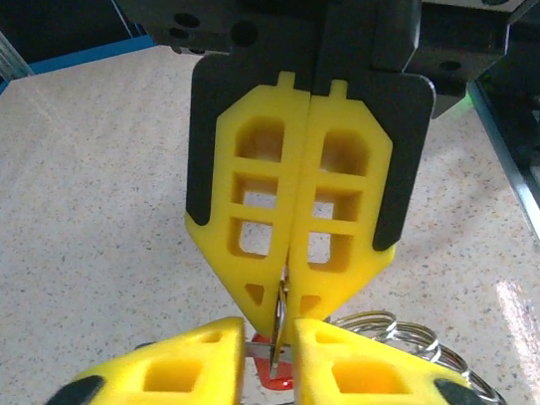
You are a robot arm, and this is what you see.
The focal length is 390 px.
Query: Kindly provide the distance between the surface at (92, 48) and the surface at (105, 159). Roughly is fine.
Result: 35 cm
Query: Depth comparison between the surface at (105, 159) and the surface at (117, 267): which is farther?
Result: The surface at (105, 159)
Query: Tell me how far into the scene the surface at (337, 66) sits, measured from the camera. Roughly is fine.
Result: 8 cm
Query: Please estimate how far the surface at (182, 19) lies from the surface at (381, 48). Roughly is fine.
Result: 5 cm
